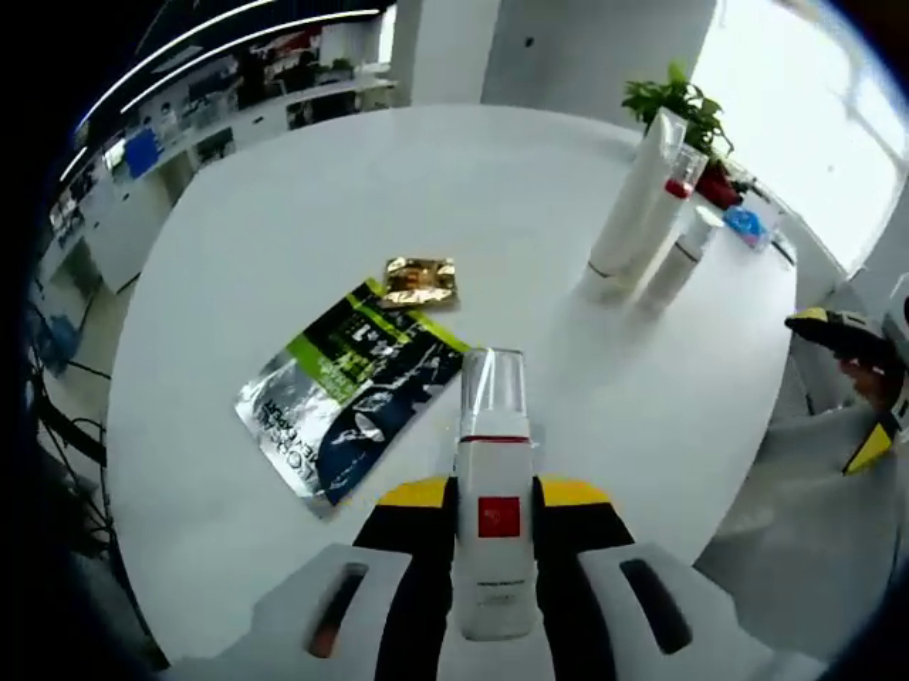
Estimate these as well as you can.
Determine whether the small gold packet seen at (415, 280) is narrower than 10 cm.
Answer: Yes
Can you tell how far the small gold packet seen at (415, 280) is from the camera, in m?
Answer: 0.25 m
